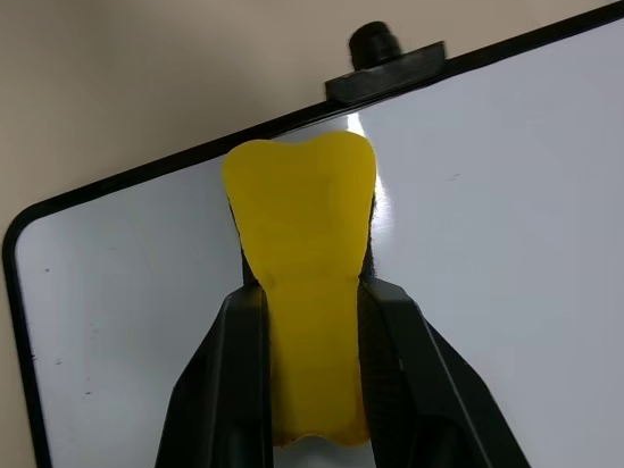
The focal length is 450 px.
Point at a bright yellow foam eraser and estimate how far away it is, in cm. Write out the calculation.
Location: (300, 198)
Edges: (296, 144), (328, 437)
Size in the image = √((328 − 296)² + (437 − 144)²) = 295 px
True size ≈ 6.1 cm
Depth = focal length × true size ÷ size in the image = 450 × 6.1 ÷ 295 = 9.3 cm
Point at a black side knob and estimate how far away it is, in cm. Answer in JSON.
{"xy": [374, 44], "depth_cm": 11.5}
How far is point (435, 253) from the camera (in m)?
0.115
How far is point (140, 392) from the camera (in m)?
0.122
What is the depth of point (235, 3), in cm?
13.7
